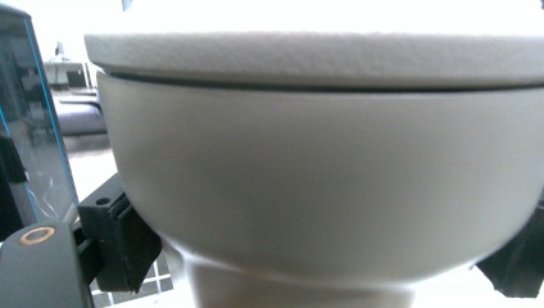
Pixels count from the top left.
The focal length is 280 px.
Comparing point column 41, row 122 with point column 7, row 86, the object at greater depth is point column 41, row 122.
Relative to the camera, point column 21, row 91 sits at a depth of 4 feet.
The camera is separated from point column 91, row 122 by 10 feet.
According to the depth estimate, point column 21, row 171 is 4 feet from the camera.
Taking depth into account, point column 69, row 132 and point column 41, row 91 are 6 feet apart.
